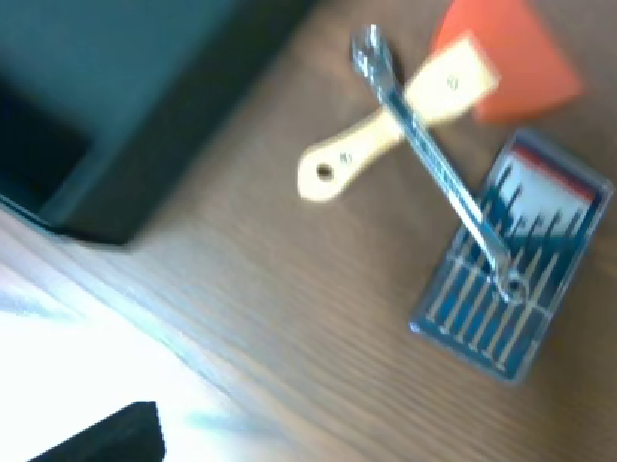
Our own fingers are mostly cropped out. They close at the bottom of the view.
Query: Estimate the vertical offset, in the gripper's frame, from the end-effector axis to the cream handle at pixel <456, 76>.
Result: It's 5.5cm up.
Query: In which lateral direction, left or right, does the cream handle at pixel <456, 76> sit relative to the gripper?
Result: From what I can see, right.
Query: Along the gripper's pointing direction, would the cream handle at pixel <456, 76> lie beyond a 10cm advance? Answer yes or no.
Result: yes
